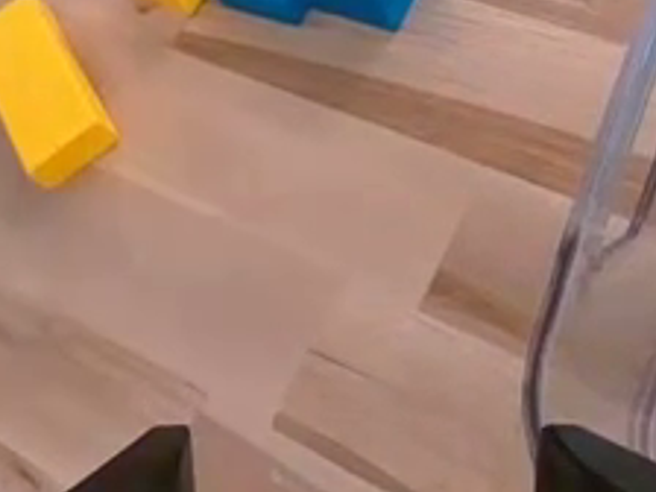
Camera distance of the spot at (648, 24)?
about 152 millimetres
In this picture, how far from the camera is the spot at (587, 370)?
about 239 millimetres
What depth would a depth sensor at the camera report for the spot at (139, 344)?
about 281 millimetres
Give me the range from the camera to the spot at (288, 426).
about 259 millimetres
please estimate depth for the spot at (329, 232)
about 272 millimetres
Give me the depth of the spot at (256, 490).
about 256 millimetres
the depth at the spot at (71, 475)?
about 275 millimetres
